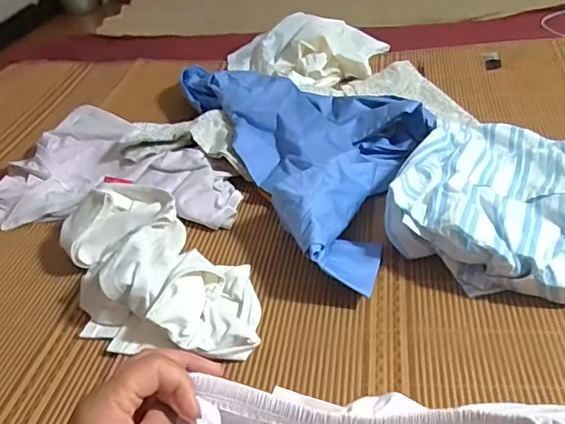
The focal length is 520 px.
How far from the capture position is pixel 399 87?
39.65 inches

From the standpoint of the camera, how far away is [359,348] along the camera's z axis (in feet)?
1.77

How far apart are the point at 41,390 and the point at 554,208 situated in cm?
60.5

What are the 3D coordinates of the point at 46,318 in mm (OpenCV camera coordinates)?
(-273, 124, 624)

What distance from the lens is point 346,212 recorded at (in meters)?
0.65

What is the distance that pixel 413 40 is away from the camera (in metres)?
1.23

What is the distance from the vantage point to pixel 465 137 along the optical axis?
75.6 centimetres

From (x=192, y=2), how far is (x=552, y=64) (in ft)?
3.62

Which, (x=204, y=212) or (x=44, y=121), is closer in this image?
(x=204, y=212)

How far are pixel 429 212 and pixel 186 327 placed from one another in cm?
29.9

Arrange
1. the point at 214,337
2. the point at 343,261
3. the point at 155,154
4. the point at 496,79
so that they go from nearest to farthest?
the point at 214,337
the point at 343,261
the point at 155,154
the point at 496,79

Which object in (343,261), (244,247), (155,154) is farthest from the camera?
(155,154)

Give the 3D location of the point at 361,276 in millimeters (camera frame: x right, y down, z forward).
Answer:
(91, 74, 593)

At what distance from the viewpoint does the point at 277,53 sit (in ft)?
3.69

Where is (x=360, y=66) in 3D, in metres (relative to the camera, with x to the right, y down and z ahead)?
(0.158, -0.295, 1.047)

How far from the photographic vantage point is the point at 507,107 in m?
0.93

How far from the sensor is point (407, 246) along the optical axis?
2.039ft

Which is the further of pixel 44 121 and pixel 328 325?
pixel 44 121

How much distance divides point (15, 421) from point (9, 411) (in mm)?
16

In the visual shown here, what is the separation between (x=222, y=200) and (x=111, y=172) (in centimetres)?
24.1

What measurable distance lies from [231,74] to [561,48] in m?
0.68

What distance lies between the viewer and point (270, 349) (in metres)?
0.55
